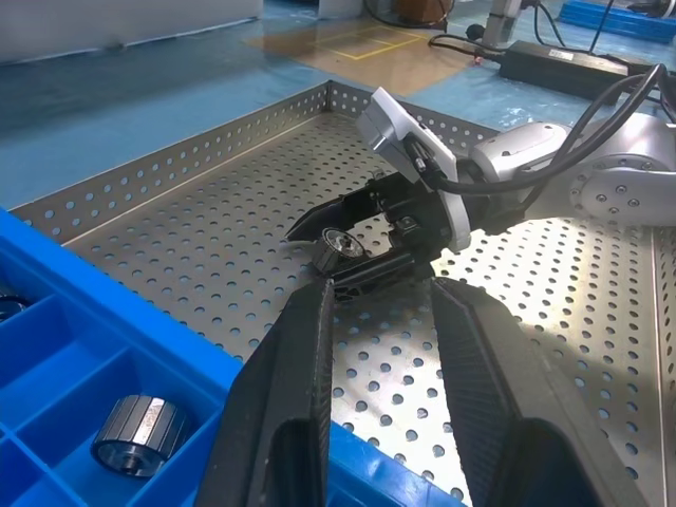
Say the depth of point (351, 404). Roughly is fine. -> approximately 22 cm
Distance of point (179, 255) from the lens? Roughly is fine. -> approximately 30 cm
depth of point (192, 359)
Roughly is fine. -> approximately 17 cm
